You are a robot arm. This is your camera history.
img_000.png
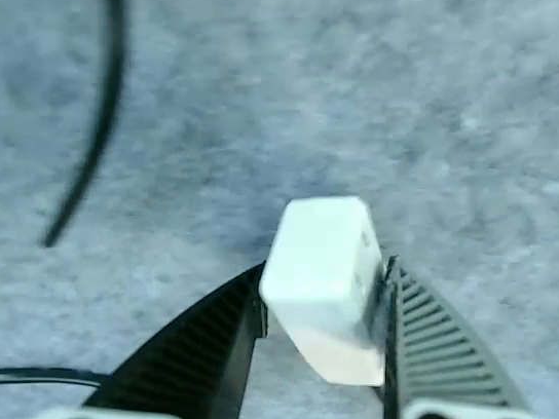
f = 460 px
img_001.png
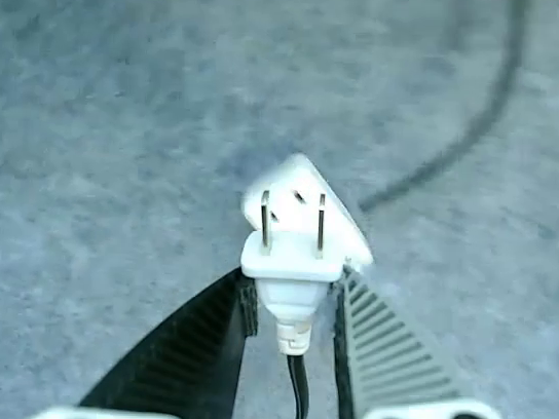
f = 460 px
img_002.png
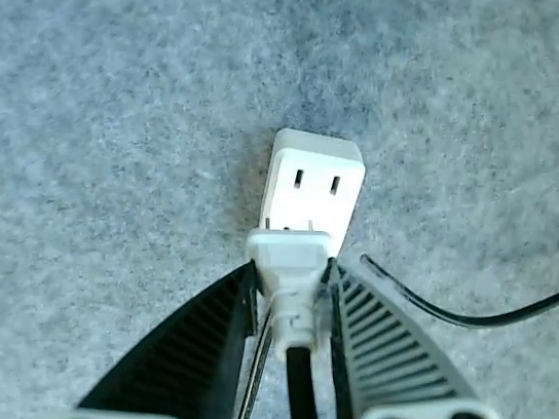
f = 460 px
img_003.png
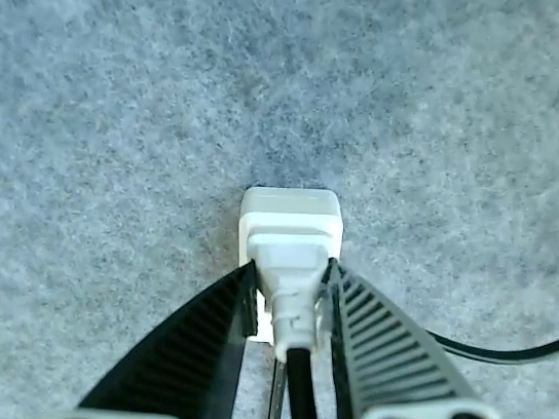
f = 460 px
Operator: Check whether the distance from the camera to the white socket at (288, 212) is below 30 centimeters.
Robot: yep
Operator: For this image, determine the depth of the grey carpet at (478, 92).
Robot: Maybe 13.3 centimeters.
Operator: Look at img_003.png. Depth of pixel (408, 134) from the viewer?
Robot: Its depth is about 13.9 centimeters.
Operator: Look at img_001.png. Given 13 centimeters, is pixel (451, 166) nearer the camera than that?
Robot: nope
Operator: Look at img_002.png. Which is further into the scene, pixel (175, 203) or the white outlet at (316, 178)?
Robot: Pixel (175, 203) is the farther one.
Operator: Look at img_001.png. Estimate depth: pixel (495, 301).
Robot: The depth is 20.9 centimeters.
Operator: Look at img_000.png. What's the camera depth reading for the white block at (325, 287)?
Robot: It's about 10.1 centimeters away.
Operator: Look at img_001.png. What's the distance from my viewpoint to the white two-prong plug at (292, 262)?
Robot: 12.2 centimeters from the camera.
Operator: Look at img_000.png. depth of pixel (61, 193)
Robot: The depth is 12.5 centimeters.
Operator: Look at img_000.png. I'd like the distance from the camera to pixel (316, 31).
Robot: Close to 9.9 centimeters.
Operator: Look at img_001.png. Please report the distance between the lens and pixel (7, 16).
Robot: Somewhere near 17.7 centimeters.
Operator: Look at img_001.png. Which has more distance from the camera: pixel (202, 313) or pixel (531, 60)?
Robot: Pixel (531, 60) is the more distant one.
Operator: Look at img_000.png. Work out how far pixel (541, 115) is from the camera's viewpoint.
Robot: Close to 10.8 centimeters.
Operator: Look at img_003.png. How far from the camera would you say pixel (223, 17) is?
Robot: The camera is 12.6 centimeters from pixel (223, 17).
